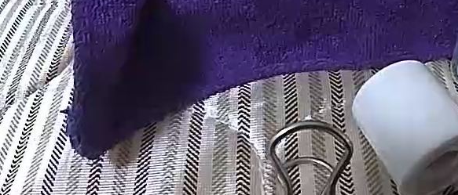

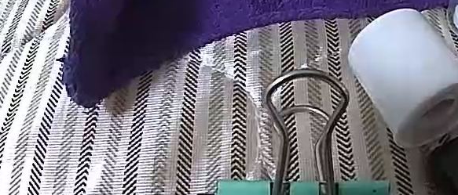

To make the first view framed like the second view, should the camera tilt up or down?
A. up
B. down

B

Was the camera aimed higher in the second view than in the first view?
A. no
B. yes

A

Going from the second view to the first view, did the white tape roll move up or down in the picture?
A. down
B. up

A

